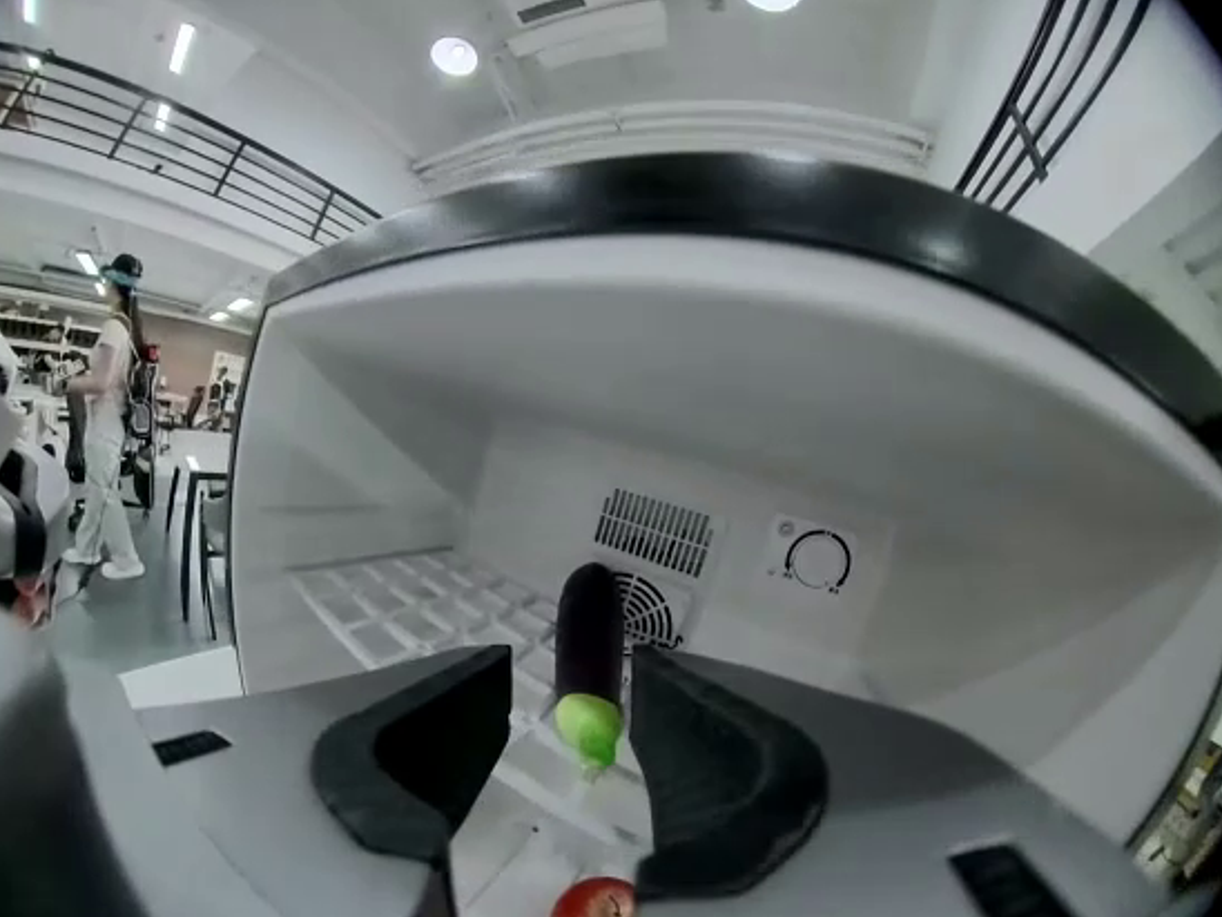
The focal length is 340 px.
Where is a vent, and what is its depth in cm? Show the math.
Position in the image: (672, 536)
Opposite edges: (599, 513), (707, 549)
Apparent size = √((707 − 599)² + (549 − 513)²) = 114 px
Actual size ≈ 8.7 cm
Distance = focal length × actual size ÷ apparent size = 340 × 8.7 ÷ 114 = 25.9 cm
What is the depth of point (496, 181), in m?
0.062
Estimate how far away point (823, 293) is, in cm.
3.8
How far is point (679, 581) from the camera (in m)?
0.239
